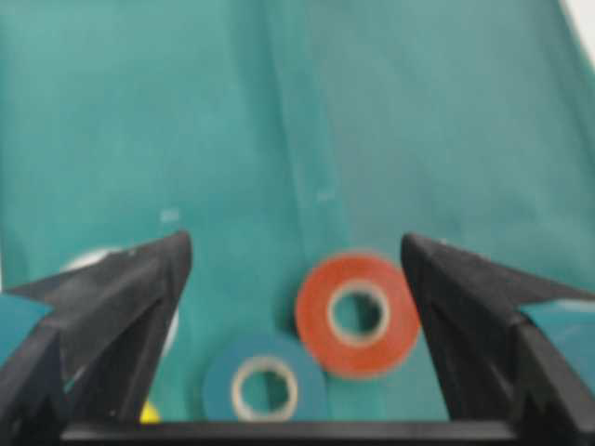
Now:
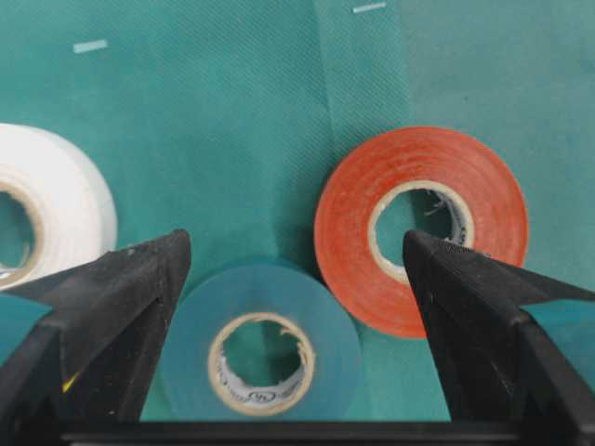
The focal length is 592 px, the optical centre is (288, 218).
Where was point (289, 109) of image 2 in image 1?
[282, 249]
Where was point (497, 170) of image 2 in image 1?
[399, 278]
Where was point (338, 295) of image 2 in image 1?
[311, 351]
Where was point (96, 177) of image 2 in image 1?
hidden
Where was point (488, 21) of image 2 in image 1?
[394, 203]
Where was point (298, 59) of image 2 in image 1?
[287, 222]
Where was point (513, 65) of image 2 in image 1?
[410, 226]
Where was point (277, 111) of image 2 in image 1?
[275, 250]
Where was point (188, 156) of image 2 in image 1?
[223, 276]
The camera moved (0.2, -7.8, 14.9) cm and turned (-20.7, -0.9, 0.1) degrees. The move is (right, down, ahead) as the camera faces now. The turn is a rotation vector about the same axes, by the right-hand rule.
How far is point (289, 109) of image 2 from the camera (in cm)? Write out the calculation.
In image 1: (282, 249)
Lens distortion: small
Corrected for the turn = (282, 249) rotated by (20.7, 0.9, -0.1) degrees = (291, 29)
Parallax in y = 29 - 109 = -80 px
Pixels from centre = 29 - 218 = -189 px
Depth = (focal length × move down - pixels from centre × move ahead) / parallax = (592 × (-7.8) - (-189) × 14.9) / (-80) = (-4617.6 - (-2816.1)) / (-80) = -1801.5 / (-80) = 22.5 cm
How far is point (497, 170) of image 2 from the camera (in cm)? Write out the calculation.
In image 1: (399, 278)
Lens distortion: small
Corrected for the turn = (399, 278) rotated by (20.7, 0.9, -0.1) degrees = (412, 60)
Parallax in y = 60 - 170 = -110 px
Pixels from centre = 60 - 218 = -158 px
Depth = (focal length × move down - pixels from centre × move ahead) / parallax = (592 × (-7.8) - (-158) × 14.9) / (-110) = (-4617.6 - (-2354.2)) / (-110) = -2263.4 / (-110) = 20.6 cm
